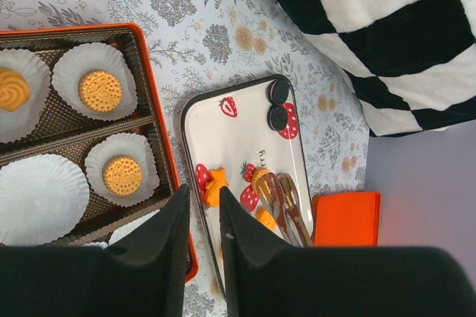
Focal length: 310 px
(1) If the photo were rotated 180 degrees, which side of the swirled cookie seen at (4, 90) would the round golden cookie seen at (100, 90) be on, right or left?
Solution: left
(2) For someone standing across from the camera and looking straight back at it, is the round golden cookie seen at (100, 90) to the left or right of the swirled cookie seen at (4, 90)?
Solution: left
